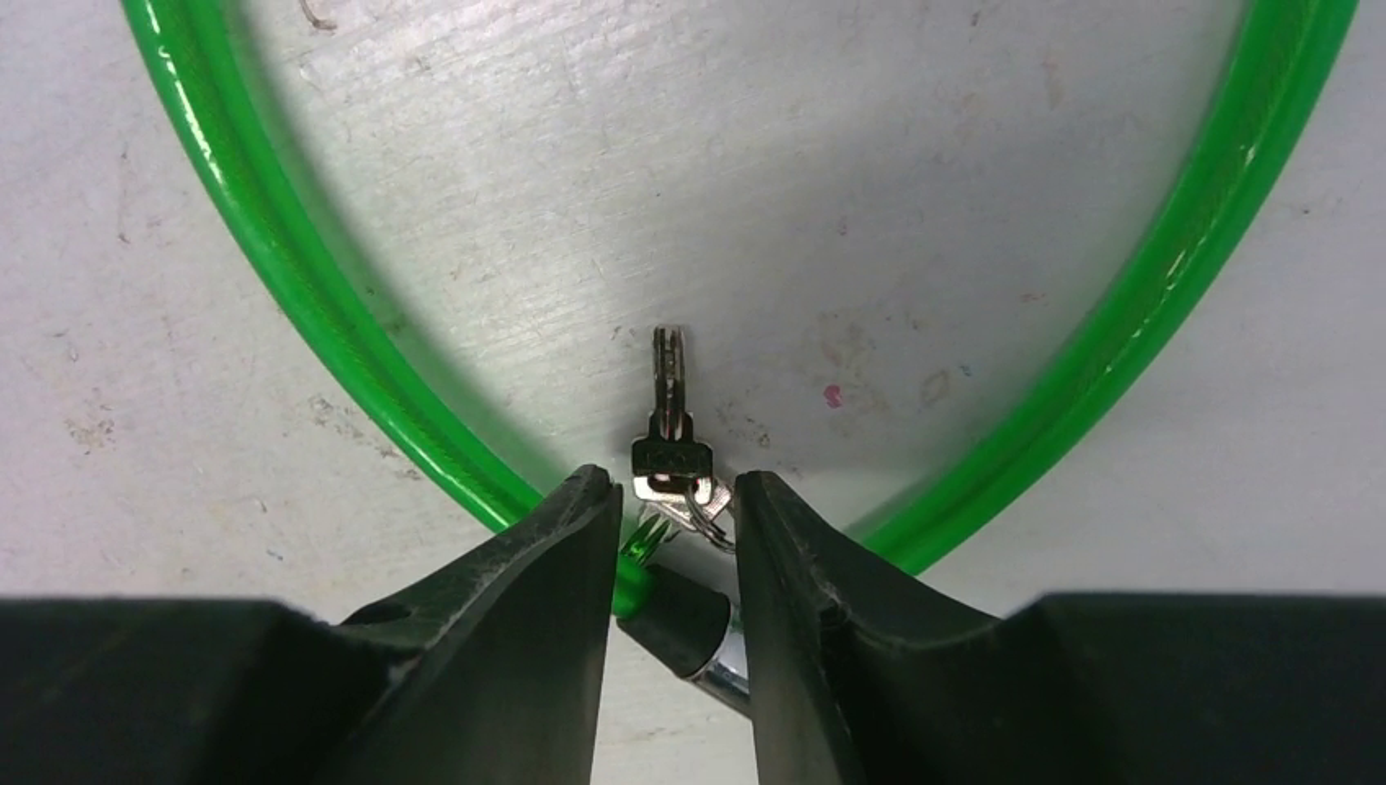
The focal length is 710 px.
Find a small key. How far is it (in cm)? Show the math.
Pixel: (670, 458)
Opposite edges: (665, 327), (674, 502)
Apparent size = sqrt((674 - 665)^2 + (502 - 327)^2) = 175 px
Physical size: about 3.8 cm
Depth = focal length * physical size / apparent size = 710 * 3.8 / 175 = 15.4 cm
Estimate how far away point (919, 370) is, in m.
0.143
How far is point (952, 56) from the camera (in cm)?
11.5
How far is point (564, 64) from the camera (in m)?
0.120
